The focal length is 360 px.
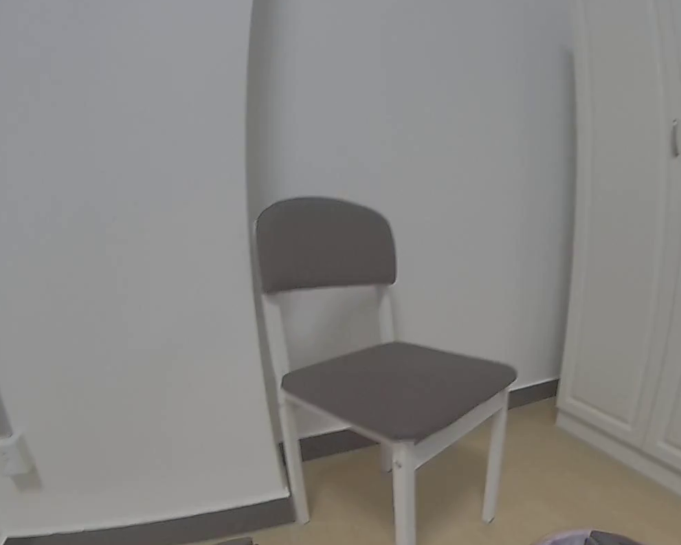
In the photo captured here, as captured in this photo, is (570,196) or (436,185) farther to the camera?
(570,196)

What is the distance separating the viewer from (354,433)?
3.675 ft

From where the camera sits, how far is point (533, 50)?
1250mm

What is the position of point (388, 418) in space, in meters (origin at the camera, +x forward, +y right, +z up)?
(0.492, 0.067, -0.214)

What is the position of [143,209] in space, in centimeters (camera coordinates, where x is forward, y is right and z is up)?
(69.7, -39.0, 13.8)

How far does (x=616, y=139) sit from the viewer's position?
926 millimetres

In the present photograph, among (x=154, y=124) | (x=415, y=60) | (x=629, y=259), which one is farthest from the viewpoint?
(x=415, y=60)

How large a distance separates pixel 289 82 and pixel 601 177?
1000mm

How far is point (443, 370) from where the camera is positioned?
683 millimetres

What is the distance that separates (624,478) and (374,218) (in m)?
1.103

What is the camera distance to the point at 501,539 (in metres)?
0.632

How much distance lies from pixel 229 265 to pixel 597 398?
1.196 meters

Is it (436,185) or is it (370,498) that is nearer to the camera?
(370,498)

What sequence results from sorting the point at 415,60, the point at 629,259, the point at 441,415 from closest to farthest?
1. the point at 441,415
2. the point at 629,259
3. the point at 415,60

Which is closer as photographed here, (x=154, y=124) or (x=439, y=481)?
(x=154, y=124)

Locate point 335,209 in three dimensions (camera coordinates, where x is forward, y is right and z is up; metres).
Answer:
(0.851, -0.013, 0.147)

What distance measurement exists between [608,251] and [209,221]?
3.712ft

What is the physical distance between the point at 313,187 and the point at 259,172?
0.158 metres

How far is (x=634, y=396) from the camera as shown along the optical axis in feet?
2.692

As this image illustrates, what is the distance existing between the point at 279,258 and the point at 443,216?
661mm

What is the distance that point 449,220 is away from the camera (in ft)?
3.908

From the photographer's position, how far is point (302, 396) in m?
0.647

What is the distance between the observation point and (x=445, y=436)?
0.531 meters
